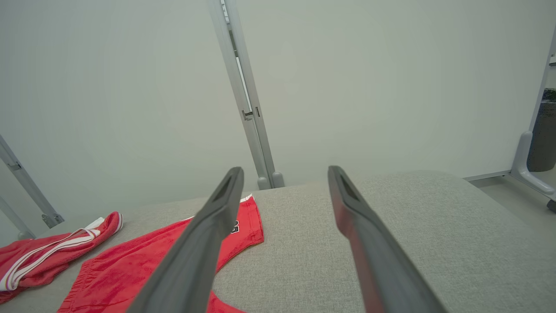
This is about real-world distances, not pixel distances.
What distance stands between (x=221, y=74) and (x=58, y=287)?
1.957ft

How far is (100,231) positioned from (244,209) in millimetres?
296

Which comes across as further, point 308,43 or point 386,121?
point 386,121

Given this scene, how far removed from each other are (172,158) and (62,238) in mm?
392

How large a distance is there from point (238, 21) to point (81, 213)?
100.1 cm

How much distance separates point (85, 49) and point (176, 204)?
57.7 cm

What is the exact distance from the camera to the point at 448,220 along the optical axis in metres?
0.301

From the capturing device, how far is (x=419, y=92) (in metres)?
0.659

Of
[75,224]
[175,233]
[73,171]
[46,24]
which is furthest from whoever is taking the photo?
[73,171]

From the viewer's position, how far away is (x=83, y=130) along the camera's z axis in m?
0.735

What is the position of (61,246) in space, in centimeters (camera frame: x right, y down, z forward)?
(-40.5, 17.0, 37.8)

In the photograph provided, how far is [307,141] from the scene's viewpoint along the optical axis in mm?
739

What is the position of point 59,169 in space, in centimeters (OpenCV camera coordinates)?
(-85.4, 5.7, 80.0)

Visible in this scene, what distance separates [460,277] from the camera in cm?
22.7

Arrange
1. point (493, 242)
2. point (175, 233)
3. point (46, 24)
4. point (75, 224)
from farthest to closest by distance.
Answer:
point (46, 24) > point (75, 224) > point (175, 233) > point (493, 242)

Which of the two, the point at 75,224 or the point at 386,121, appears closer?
the point at 75,224

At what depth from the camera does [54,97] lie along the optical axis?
27.21 inches

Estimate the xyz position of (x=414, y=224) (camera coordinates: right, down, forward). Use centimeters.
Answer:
(19.4, 10.0, 30.4)

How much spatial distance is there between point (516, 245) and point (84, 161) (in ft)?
3.793

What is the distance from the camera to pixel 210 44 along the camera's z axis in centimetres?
62.2

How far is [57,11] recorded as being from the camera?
0.591 metres

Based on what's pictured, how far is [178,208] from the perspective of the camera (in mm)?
491

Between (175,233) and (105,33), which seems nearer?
(175,233)
